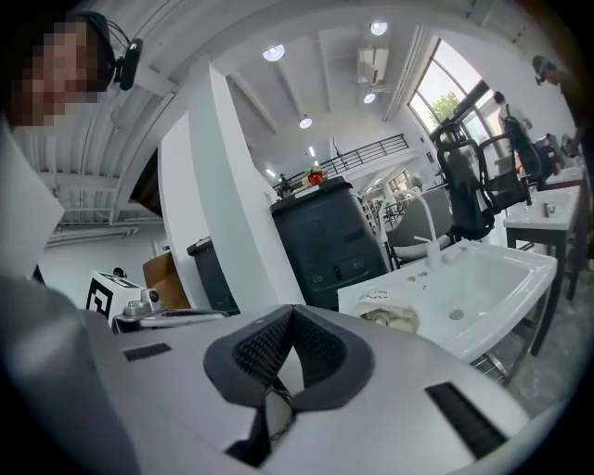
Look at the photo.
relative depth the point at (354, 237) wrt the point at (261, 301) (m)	0.198
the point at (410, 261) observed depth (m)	0.782
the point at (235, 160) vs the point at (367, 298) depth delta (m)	0.169
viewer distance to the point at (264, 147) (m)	5.477
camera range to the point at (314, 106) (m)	4.259
